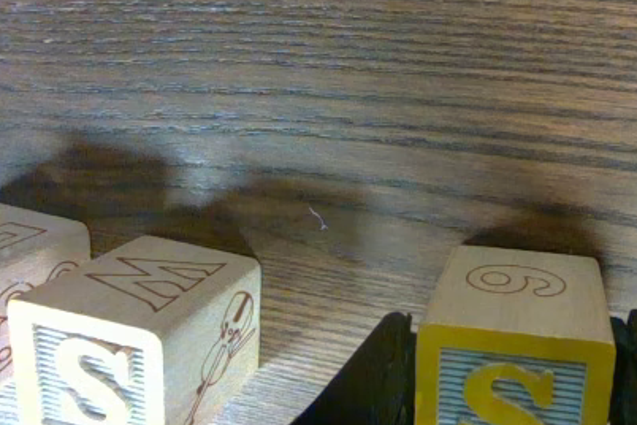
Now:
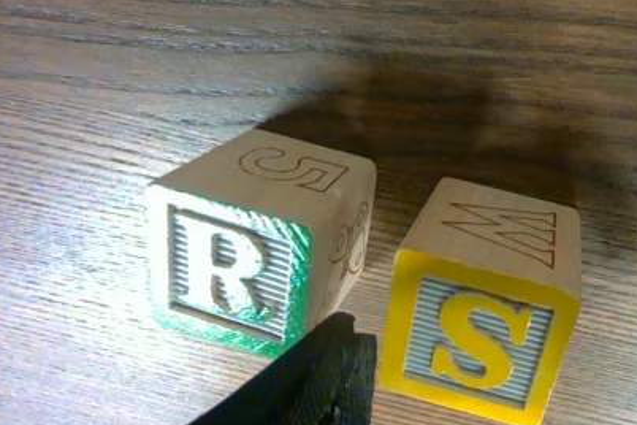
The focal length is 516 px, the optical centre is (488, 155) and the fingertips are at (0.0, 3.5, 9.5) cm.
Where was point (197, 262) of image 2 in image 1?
out of view
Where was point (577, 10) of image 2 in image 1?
[217, 81]
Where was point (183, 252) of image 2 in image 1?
out of view
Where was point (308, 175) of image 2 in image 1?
out of view
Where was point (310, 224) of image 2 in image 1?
out of view
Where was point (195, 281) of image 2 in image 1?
out of view
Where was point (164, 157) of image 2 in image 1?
out of view
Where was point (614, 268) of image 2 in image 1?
[302, 314]
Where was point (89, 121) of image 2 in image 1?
out of view
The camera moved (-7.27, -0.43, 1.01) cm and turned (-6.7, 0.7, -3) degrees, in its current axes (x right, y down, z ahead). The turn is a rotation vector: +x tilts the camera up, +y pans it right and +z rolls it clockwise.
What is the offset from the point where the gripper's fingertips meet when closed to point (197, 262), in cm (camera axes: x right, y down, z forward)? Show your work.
Match in image 1: out of view, so can't triangulate
Depth ~ 8.9 cm
Right of the camera = (x - centre x) * depth / focal length = (197 - 488) * 8.9 / 516 = -5.0 cm
Down from the camera = (y - centre y) * depth / focal length = (262 - 155) * 8.9 / 516 = 1.8 cm
From the fingertips = (right, down, depth) - fingertips = (-5.0, 1.8, 8.9) - (0.0, 3.5, 9.5) = (-5.0, -1.7, -0.6) cm
Between the fingers? no
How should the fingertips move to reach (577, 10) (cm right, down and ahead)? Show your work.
Match in image 1: (217, 81)
Lens distortion: small
Corrected for the turn = (217, 81) rotated by (6.7, -0.7, 3) degrees = (208, 2)
Shift in x = 208 - 577 = -369 px
Pixels from centre = 208 - 488 = -280 px
Depth = (focal length * move right - pixels from centre * move ahead) / shift = (516 * (-7.27) - (-280) * 1.01) / (-369) = (-3751.32 - (-282.8)) / (-369) = -3468.52 / (-369) = 9.4 cm
Right of the camera = (x - centre x) * depth / focal length = (577 - 488) * 9.4 / 516 = 1.6 cm
Down from the camera = (y - centre y) * depth / focal length = (10 - 155) * 9.4 / 516 = -2.6 cm
From the fingertips = (right, down, depth) - fingertips = (1.6, -2.6, 9.4) - (0.0, 3.5, 9.5) = (1.6, -6.1, -0.1) cm
Between the fingers? no
